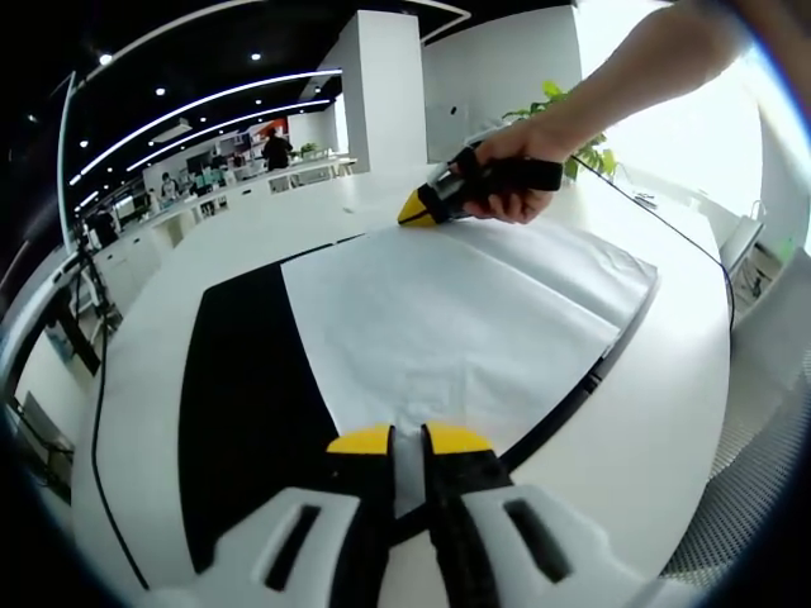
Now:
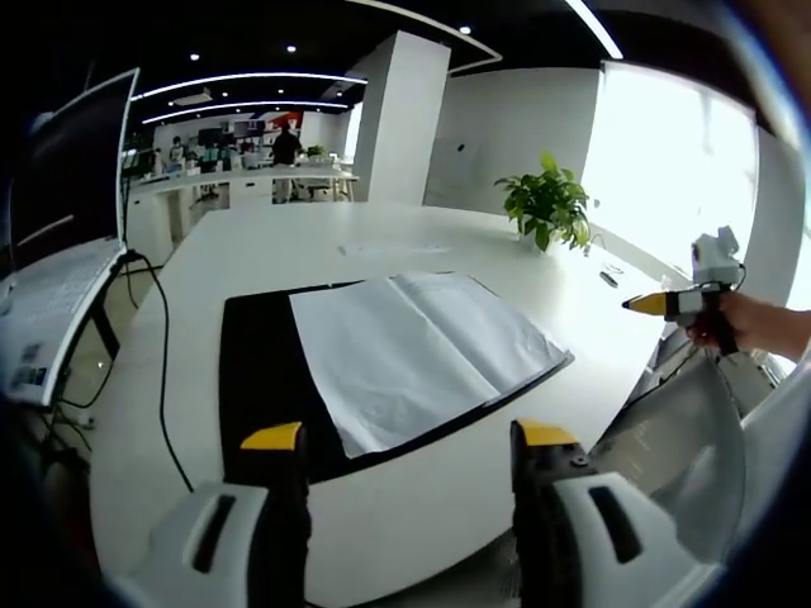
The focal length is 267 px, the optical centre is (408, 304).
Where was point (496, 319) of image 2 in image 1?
[563, 241]
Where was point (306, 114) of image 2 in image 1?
[290, 118]
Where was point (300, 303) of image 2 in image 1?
[295, 270]
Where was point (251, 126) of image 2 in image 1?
[237, 140]
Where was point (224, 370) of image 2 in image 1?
[190, 380]
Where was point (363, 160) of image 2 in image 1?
[357, 143]
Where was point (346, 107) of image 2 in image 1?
[328, 101]
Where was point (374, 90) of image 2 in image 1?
[350, 75]
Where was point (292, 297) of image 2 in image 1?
[284, 266]
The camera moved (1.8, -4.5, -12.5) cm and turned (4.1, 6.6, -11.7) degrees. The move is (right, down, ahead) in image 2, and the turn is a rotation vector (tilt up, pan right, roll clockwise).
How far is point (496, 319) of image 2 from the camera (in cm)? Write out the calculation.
In image 1: (563, 241)
Lens distortion: too large to triangulate
Estimated depth ≈ 42.5 cm
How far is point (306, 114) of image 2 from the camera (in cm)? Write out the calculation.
In image 1: (290, 118)
Lens distortion: too large to triangulate
Estimated depth ≈ 499.1 cm
